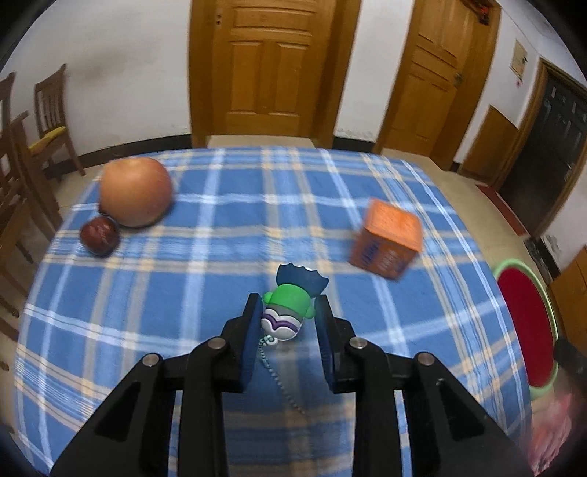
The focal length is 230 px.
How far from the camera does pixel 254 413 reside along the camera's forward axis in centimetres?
10.7

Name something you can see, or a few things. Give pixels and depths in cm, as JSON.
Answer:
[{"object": "small dark red fruit", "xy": [99, 235], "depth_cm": 14.7}, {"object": "orange box", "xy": [387, 239], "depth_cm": 15.6}, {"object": "large orange fruit", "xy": [136, 196], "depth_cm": 15.7}, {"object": "blue plaid tablecloth", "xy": [220, 257], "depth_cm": 17.8}]

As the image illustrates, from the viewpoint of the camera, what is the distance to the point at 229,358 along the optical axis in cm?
6.8

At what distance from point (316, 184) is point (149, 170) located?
18.1 centimetres

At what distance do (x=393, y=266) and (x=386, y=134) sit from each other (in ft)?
5.60

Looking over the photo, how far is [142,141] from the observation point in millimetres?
1213

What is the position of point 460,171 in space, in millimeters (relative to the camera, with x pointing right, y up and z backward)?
(1824, 761, -1822)

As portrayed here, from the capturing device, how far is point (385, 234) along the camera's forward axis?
157mm

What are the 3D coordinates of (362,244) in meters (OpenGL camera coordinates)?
(0.056, -0.002, -0.170)

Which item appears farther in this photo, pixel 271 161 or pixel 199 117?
pixel 199 117

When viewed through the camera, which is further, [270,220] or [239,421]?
[270,220]

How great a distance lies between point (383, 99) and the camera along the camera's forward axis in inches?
49.31

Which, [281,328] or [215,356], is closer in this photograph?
[215,356]

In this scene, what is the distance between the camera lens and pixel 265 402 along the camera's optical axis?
4.43 inches

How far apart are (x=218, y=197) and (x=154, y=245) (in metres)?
0.08

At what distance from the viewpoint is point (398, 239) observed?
0.15 m

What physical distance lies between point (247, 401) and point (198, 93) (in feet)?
5.14

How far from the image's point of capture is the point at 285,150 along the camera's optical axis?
12.12 inches
